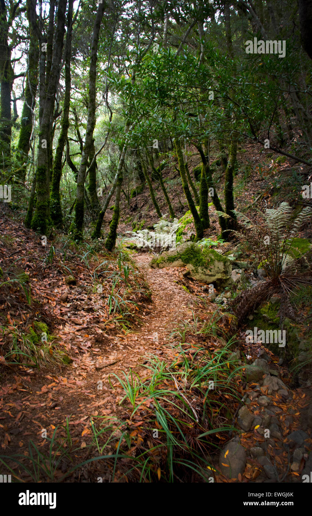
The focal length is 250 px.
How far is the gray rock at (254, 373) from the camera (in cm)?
325.4
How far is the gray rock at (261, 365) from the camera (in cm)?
339.3
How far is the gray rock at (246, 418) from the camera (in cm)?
274.4
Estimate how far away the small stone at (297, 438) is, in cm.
244.5
